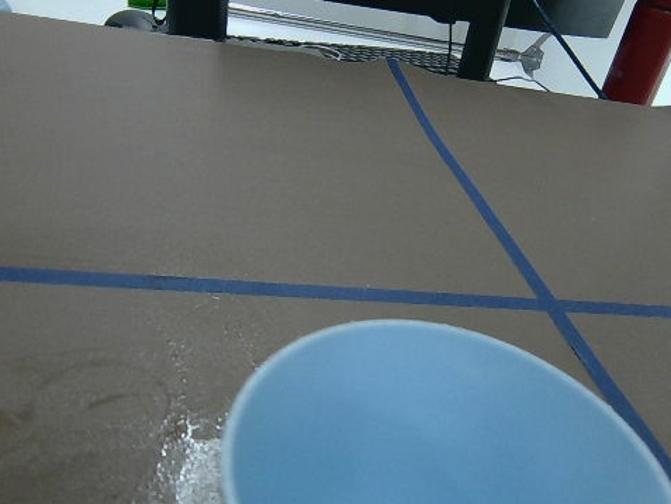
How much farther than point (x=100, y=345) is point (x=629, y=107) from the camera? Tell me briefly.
Something like 45.0 cm.
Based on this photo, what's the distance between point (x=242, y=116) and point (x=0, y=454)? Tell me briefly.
Best guess: 31.9 cm.
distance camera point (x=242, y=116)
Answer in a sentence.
The depth is 47.0 cm.
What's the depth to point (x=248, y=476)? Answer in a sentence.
Its depth is about 12.3 cm.
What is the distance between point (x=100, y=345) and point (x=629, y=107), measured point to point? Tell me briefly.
63.1 cm
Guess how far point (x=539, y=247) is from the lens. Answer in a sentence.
That's 37.3 cm.
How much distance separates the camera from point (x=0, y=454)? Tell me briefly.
Depth: 19.4 cm.
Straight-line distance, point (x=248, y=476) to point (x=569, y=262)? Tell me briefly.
Somewhere around 28.6 cm.
